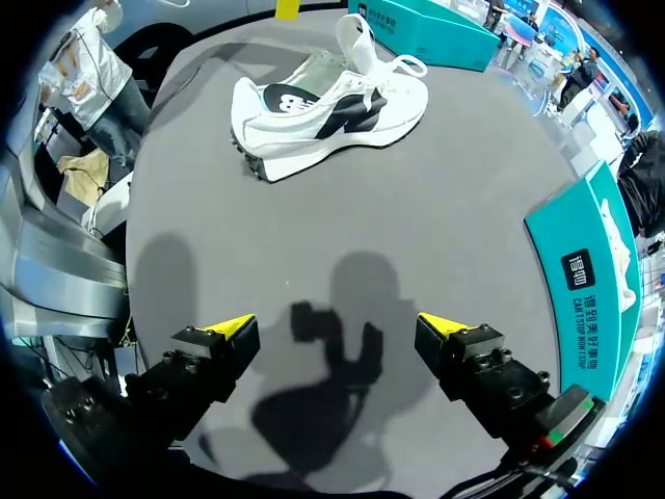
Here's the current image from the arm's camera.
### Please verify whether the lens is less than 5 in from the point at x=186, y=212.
No

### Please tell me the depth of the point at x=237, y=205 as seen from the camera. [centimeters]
About 25.3 cm

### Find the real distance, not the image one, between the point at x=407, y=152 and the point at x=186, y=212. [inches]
About 12.5 in

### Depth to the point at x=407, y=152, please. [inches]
About 11.1 in

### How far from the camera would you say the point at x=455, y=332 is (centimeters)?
About 7.5 cm

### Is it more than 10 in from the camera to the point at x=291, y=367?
No

